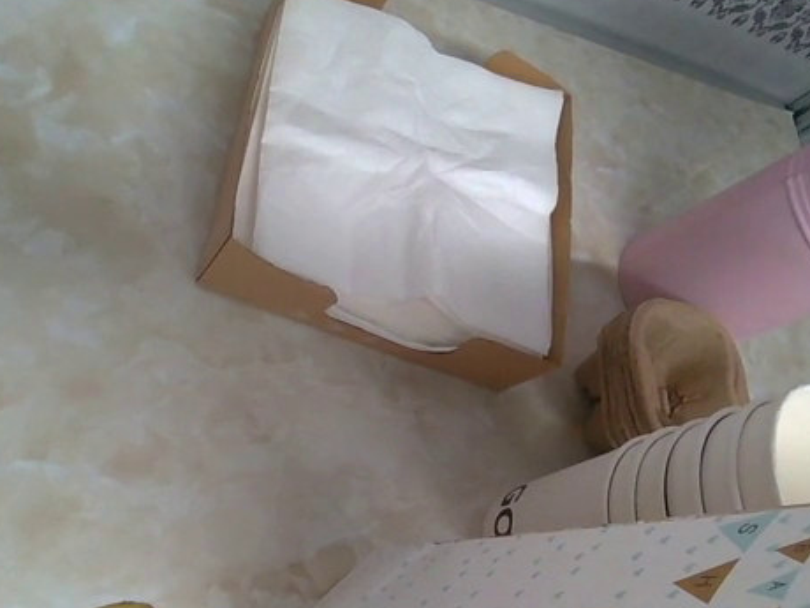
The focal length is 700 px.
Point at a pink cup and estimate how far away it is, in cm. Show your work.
Location: (766, 254)
Endpoints: (715, 196), (783, 324)
Apparent size = √((783 − 715)² + (324 − 196)²) = 145 px
True size ≈ 9.9 cm
Distance from the camera = focal length × true size ÷ apparent size = 700 × 9.9 ÷ 145 = 47.8 cm
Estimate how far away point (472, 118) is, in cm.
44.4
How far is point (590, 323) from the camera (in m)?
0.508
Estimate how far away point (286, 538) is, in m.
0.359
